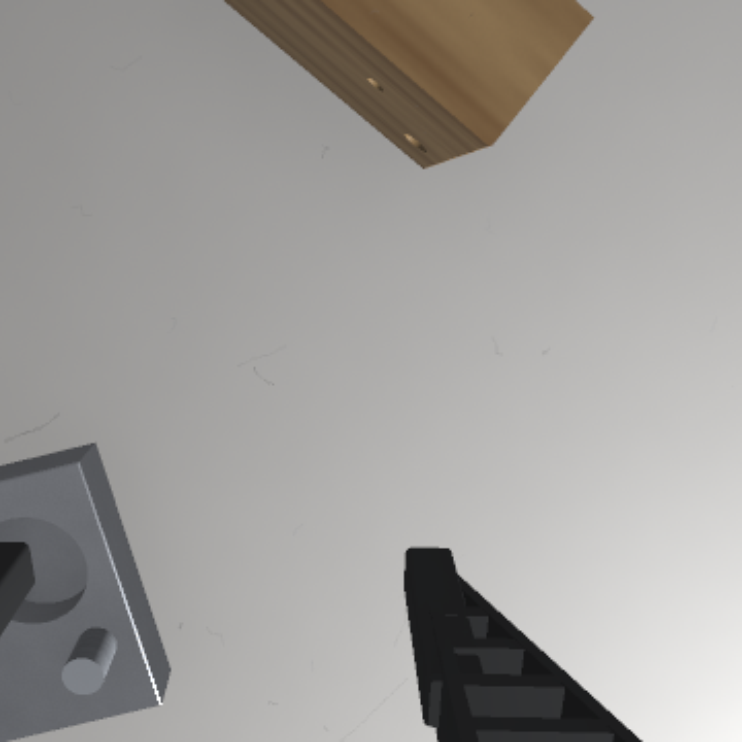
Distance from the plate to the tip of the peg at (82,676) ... 0.6 inches
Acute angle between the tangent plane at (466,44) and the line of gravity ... 90°
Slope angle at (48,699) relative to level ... 0°
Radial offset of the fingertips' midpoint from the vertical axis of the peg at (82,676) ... 3.9 inches
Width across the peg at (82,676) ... 0.5 inches
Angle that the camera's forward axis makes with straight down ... 14°
